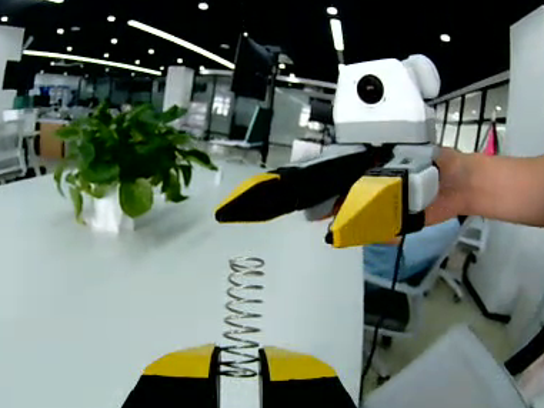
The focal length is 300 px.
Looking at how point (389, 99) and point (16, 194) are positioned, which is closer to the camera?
point (389, 99)

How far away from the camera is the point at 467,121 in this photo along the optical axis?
4473mm

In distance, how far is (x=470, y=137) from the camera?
14.166 feet

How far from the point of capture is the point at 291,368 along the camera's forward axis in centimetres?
9.0

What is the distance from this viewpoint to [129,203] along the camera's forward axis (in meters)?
0.562

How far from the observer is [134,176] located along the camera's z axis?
564mm

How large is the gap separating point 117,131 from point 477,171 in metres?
0.597

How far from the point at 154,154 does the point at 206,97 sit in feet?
18.068

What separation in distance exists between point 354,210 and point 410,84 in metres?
0.122

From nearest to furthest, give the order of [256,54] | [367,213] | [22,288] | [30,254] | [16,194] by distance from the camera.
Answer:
[367,213]
[22,288]
[30,254]
[16,194]
[256,54]

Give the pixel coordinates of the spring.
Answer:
[246, 308]

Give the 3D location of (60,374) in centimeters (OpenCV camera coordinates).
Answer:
(-23.8, 19.8, 24.3)

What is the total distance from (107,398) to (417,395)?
33.2 centimetres

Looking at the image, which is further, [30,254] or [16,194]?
[16,194]

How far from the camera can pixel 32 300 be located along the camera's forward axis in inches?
13.31

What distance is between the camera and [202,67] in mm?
5683

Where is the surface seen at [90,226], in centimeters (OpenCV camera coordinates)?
(-43.0, 5.0, 62.7)

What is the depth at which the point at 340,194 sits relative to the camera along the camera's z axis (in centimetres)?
21.7
